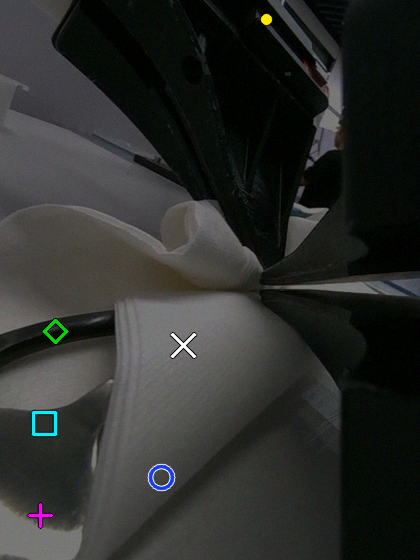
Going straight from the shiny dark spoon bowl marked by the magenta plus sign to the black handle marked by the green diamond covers 4.8 cm.
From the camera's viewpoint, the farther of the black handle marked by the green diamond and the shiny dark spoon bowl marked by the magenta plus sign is the black handle.
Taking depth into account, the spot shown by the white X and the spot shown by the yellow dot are 13.8 cm apart.
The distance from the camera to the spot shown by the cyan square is 7.7 cm.
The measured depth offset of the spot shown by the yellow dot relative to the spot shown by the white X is 6.6 cm.
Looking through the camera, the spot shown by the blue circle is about 7.4 cm away.
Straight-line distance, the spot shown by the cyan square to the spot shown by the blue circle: 2.4 cm.
